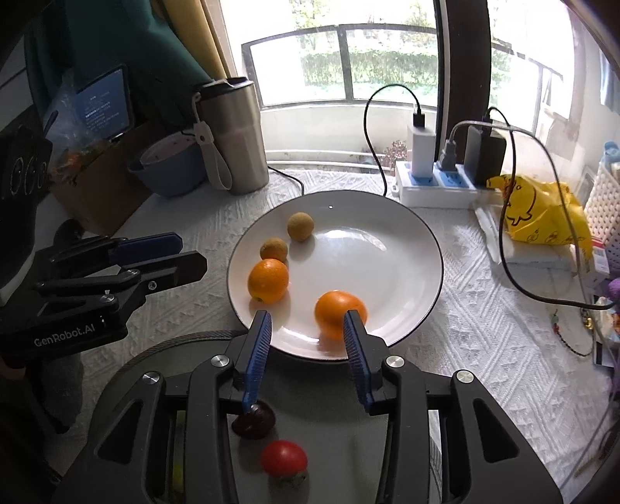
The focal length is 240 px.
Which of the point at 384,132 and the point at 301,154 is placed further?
the point at 301,154

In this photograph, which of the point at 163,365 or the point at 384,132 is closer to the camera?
the point at 163,365

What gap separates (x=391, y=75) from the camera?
1268 millimetres

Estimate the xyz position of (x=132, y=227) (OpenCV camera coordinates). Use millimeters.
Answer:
(-298, -44, 327)

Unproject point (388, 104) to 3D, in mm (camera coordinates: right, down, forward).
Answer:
(590, -1073, 1410)

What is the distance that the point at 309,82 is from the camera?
1485mm

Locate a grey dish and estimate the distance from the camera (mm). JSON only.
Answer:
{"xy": [348, 438], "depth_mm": 116}

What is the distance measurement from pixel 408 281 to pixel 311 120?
1.773 metres

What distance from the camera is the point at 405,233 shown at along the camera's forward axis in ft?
0.681

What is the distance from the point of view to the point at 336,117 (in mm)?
1548

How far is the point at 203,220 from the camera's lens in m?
0.302

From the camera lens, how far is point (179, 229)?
0.298 meters

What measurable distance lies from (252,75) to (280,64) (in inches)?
9.80

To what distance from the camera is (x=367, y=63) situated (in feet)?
4.106

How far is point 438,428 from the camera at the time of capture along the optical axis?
10.8 cm

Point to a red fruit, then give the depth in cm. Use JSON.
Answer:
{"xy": [283, 458], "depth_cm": 9.4}

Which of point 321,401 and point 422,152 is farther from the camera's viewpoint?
point 422,152

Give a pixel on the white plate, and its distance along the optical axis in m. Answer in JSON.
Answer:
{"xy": [407, 236], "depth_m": 0.206}

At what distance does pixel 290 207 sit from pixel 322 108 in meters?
1.651

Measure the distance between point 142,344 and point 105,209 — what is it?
0.272m
